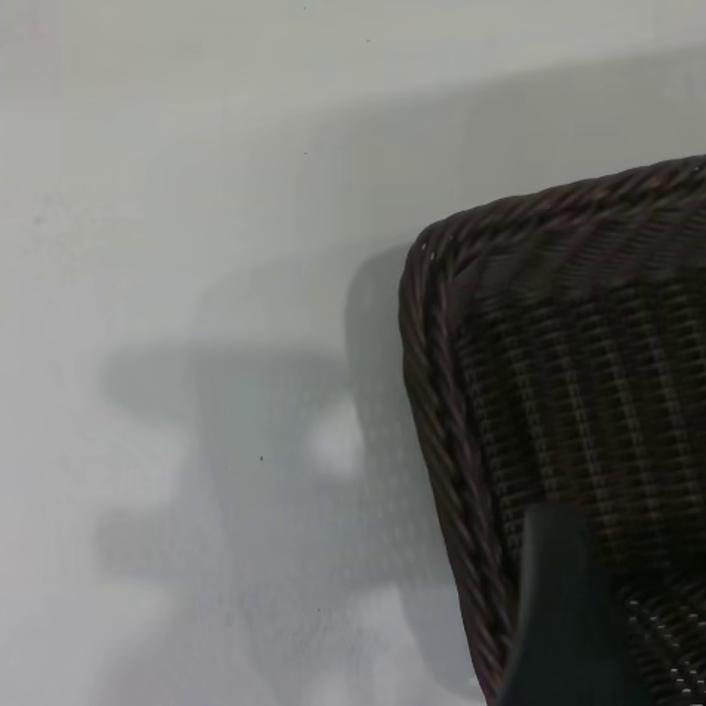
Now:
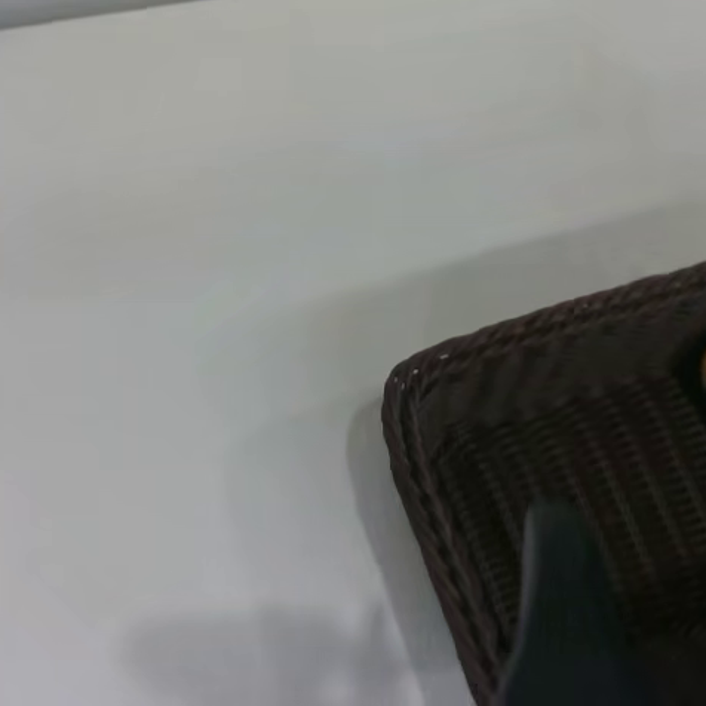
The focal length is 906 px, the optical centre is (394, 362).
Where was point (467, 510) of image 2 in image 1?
[486, 406]
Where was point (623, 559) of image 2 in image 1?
[666, 482]
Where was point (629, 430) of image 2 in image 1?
[698, 326]
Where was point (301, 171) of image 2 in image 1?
out of view
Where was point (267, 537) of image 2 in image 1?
[236, 411]
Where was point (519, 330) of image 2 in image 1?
[600, 195]
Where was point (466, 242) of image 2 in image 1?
[527, 53]
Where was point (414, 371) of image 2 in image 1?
[449, 238]
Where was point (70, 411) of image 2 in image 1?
out of view
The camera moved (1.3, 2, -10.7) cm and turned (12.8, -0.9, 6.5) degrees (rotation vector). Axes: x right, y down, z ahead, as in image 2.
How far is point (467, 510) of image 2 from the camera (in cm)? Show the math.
Same point in image 1: (486, 406)
Lens distortion: small
Corrected for the turn = (486, 406) rotated by (-12.8, 0.9, -6.5) degrees = (520, 602)
Shift in y = 602 - 510 = 92 px
Pixels from centre = 602 - 362 = 240 px
Depth = (focal length * move down - pixels from centre * move ahead) / shift = (906 * 2 - 240 * (-10.7)) / 92 = (1812 - (-2568)) / 92 = 4380 / 92 = 47.6 cm
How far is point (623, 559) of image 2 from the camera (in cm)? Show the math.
Same point in image 1: (666, 482)
Lens distortion: small
Corrected for the turn = (666, 482) rotated by (-12.8, 0.9, -6.5) degrees = (721, 663)
Shift in y = 663 - 559 = 104 px
Pixels from centre = 663 - 362 = 301 px
Depth = (focal length * move down - pixels from centre * move ahead) / shift = (906 * 2 - 301 * (-10.7)) / 104 = (1812 - (-3220.7)) / 104 = 5032.7 / 104 = 48.4 cm
